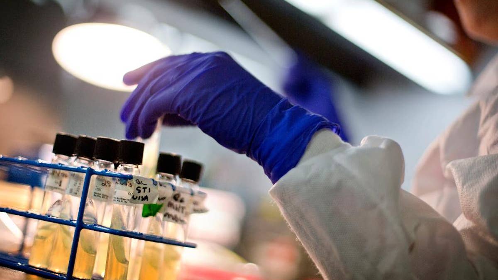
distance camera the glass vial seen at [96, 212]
Roughly 433 millimetres.
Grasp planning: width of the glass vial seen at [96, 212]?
Roughly 19 millimetres.
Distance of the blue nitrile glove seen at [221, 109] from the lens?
Roughly 433 millimetres.
